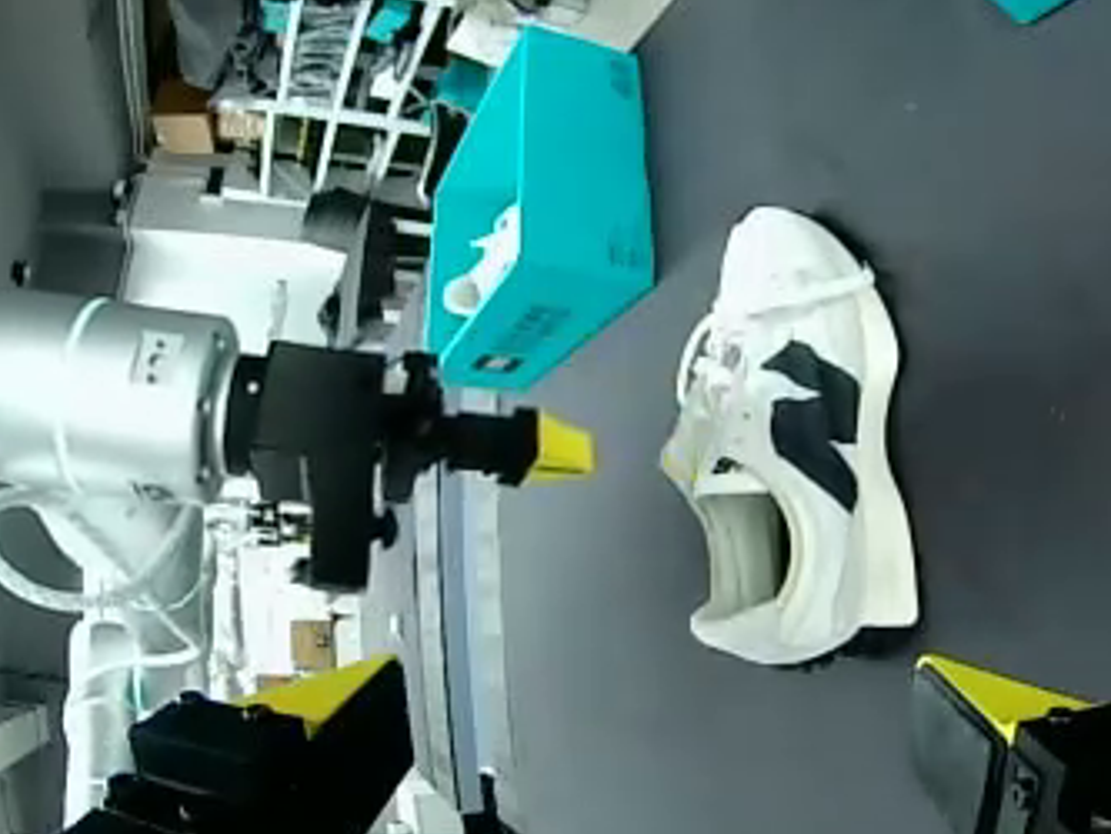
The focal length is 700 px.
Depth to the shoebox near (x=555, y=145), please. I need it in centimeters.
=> 63.5 cm from the camera.
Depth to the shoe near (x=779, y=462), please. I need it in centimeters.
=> 36.3 cm from the camera.
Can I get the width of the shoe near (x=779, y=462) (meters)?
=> It measures about 0.128 m.
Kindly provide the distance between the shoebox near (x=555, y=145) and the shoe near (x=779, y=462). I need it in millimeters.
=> Around 426 mm, point to point.
